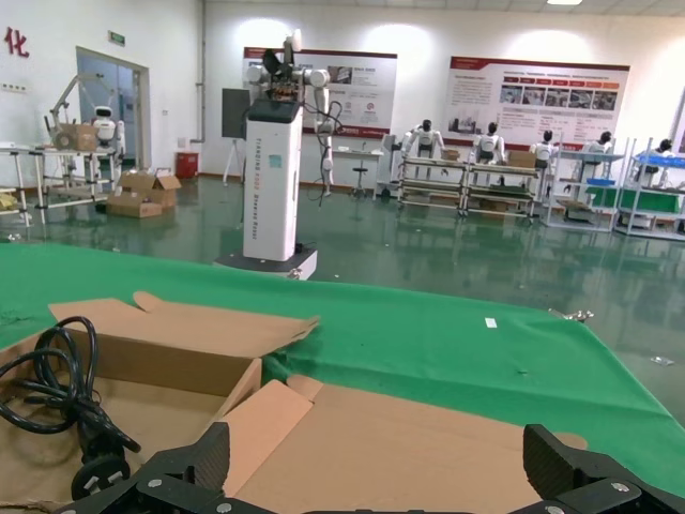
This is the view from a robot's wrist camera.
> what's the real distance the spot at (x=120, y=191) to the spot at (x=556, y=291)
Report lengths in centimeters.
473 cm
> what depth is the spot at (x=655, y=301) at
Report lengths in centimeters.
324 cm
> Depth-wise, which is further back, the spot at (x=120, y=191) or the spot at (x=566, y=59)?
The spot at (x=566, y=59)
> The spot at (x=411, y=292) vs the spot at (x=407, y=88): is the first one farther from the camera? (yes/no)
No
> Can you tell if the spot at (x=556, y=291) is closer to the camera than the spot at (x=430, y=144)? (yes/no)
Yes
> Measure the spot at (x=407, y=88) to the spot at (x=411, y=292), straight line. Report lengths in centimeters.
634 cm
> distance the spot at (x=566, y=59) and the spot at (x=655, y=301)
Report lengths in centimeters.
440 cm
